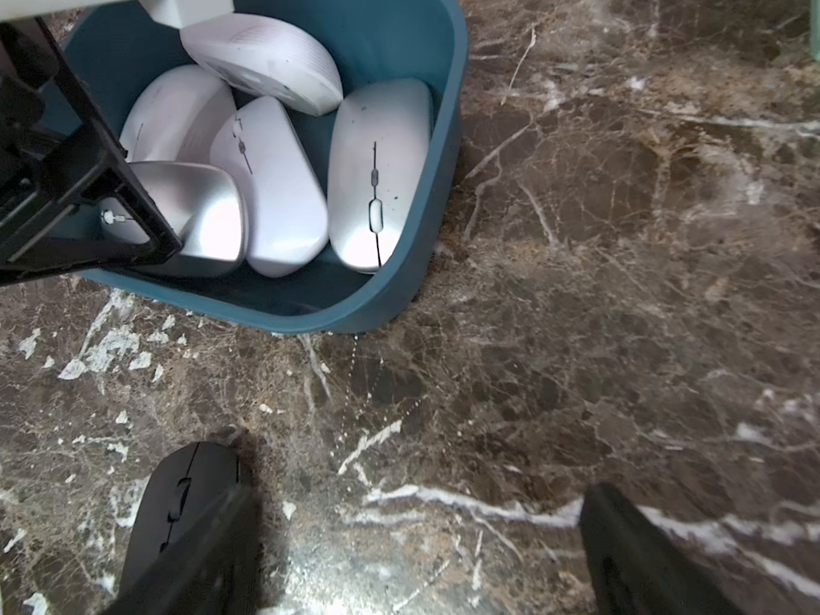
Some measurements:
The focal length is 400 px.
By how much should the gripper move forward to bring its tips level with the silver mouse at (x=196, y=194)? 5.6 inches.
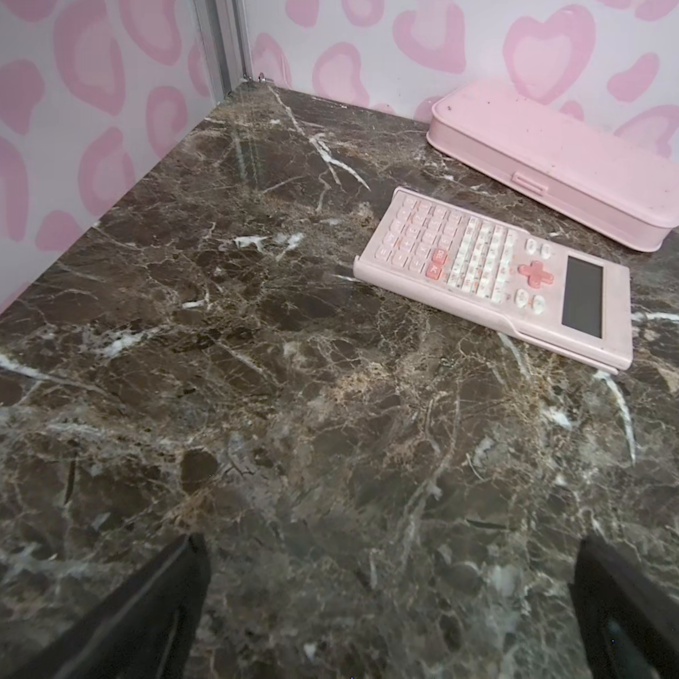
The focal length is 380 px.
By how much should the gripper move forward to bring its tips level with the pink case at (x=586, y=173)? 9.3 inches.
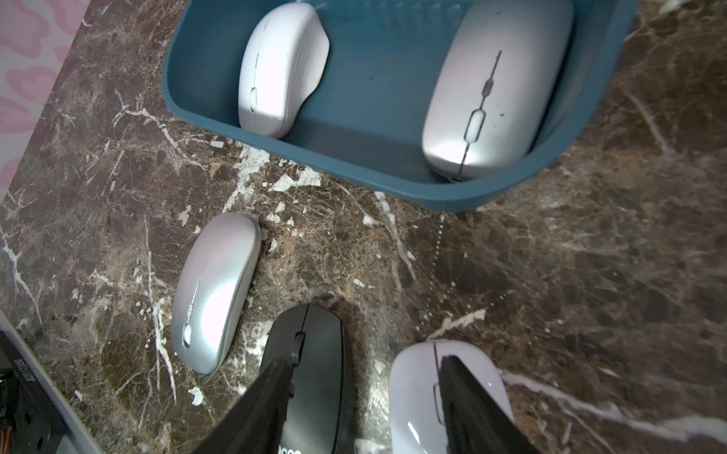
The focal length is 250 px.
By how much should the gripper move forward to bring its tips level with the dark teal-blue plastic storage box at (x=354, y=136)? 5.1 inches.
